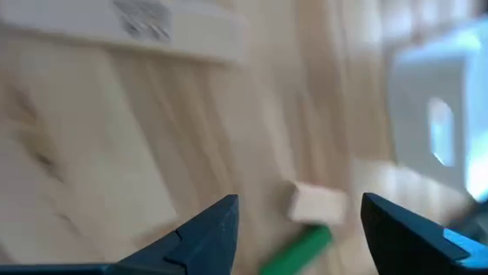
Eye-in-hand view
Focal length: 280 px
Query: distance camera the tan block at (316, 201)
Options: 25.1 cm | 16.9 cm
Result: 25.1 cm
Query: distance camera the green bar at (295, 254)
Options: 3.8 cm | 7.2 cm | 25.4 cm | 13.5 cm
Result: 25.4 cm
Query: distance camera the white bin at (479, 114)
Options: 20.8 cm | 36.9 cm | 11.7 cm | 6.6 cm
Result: 36.9 cm
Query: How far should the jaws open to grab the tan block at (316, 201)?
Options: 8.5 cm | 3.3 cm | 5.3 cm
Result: 3.3 cm
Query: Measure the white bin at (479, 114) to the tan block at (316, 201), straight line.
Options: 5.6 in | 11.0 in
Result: 11.0 in
